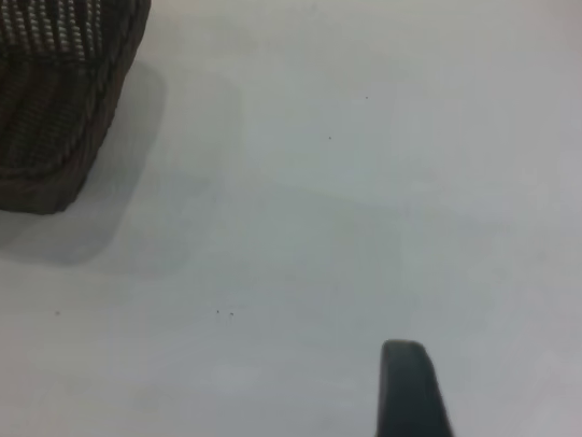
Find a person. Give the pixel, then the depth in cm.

There isn't a person in this view.

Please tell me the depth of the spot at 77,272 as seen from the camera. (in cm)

It's 46.2 cm away.

